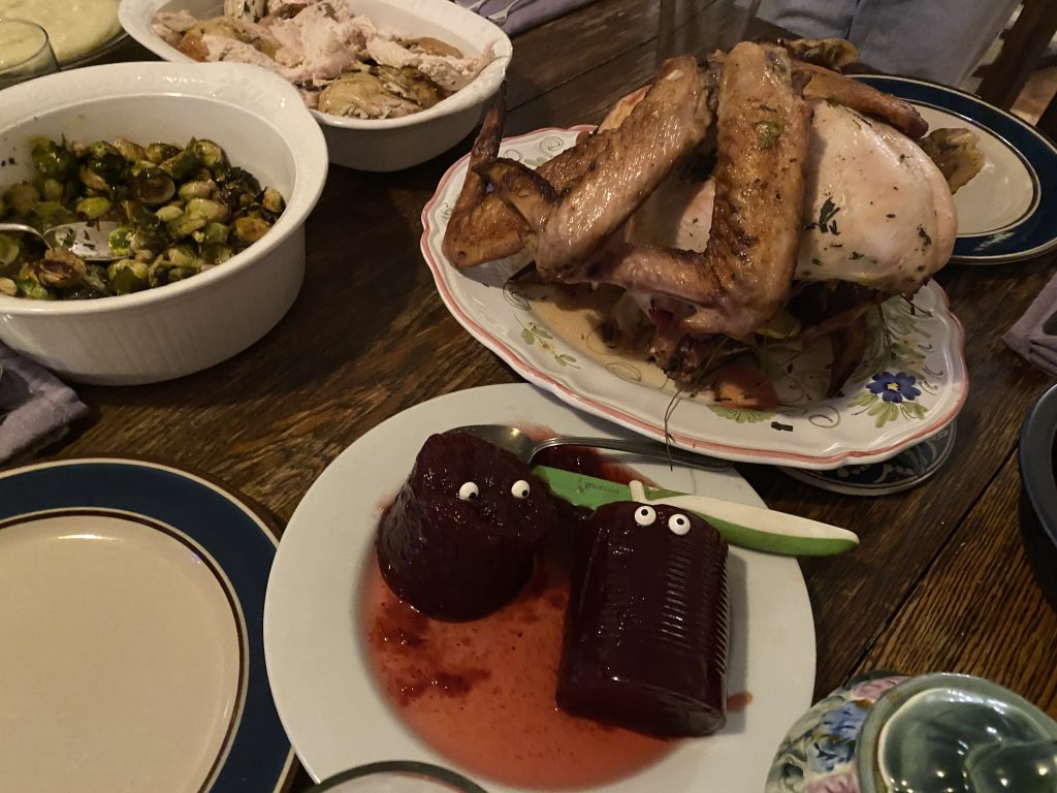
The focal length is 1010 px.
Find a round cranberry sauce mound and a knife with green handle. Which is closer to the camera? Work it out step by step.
Round cranberry sauce mound: at (648, 622), depth ≈ 46.5 cm
Knife with green handle: at (710, 510), depth ≈ 52.5 cm
Compare the depths: 46.5 < 52.5
Closer to the camera: round cranberry sauce mound
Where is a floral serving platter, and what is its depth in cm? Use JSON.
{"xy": [659, 410], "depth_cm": 57.1}
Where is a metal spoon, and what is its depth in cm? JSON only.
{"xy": [633, 447], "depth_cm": 57.1}
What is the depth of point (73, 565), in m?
0.52
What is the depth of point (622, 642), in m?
0.46
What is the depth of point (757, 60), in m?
0.55
